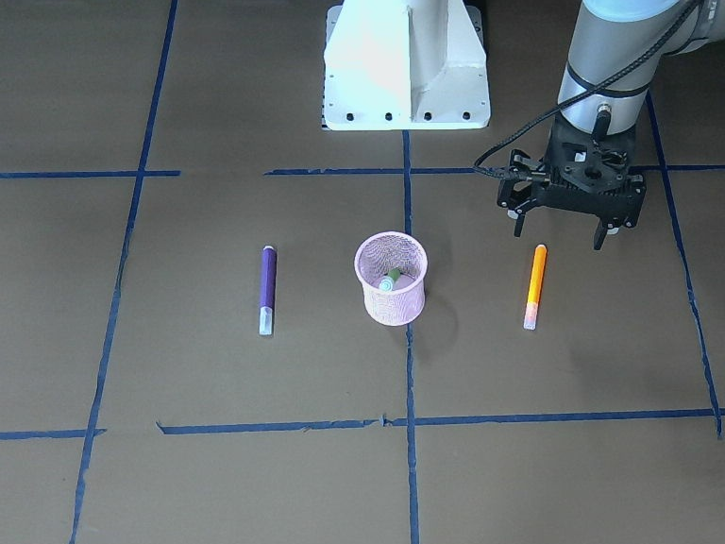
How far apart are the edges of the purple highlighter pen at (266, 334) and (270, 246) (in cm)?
13.1
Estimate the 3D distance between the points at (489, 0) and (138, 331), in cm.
81.1
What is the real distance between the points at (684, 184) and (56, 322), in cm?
92.8
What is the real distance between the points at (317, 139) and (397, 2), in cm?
23.4
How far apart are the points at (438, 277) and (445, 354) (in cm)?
12.1
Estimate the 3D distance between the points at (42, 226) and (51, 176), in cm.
9.1
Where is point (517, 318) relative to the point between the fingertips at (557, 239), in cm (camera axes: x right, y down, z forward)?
-3.1, 8.5, 15.1
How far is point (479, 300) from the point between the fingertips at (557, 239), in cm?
19.2
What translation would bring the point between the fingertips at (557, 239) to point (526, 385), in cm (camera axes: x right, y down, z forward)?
-2.3, 17.5, 11.6
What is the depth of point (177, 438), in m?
0.81
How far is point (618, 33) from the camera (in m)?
0.51
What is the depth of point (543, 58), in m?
1.11
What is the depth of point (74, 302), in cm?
88.1
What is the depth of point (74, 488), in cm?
78.2
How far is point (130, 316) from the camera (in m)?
0.88
